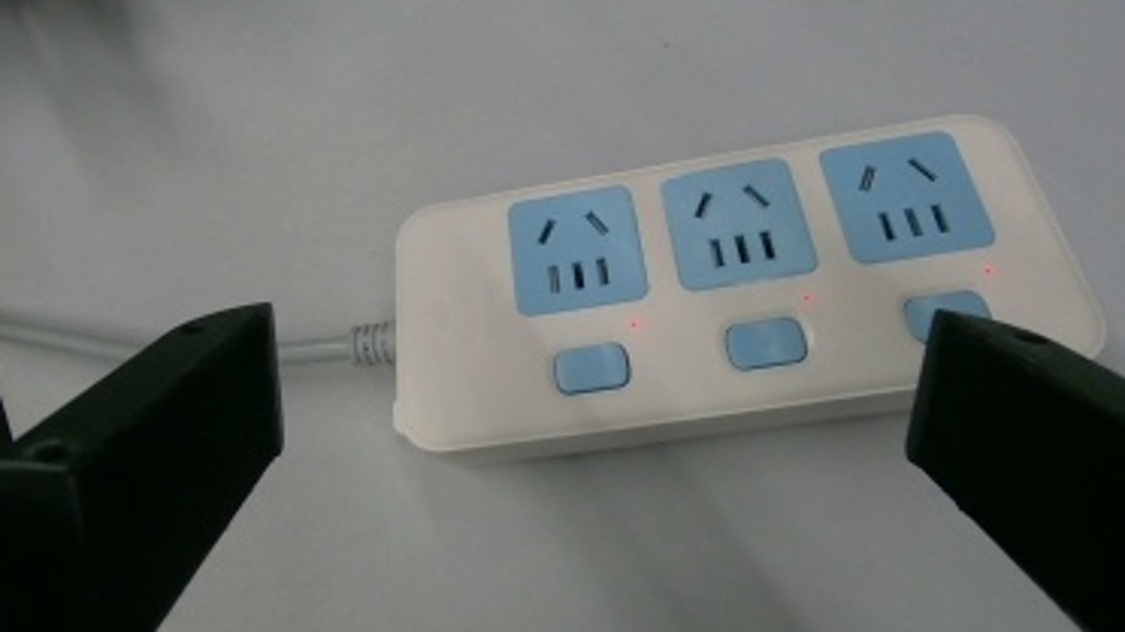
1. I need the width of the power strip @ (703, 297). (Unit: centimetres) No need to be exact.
7 cm
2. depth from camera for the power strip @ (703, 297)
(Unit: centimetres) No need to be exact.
16 cm
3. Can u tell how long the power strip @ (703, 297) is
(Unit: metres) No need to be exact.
0.16 m
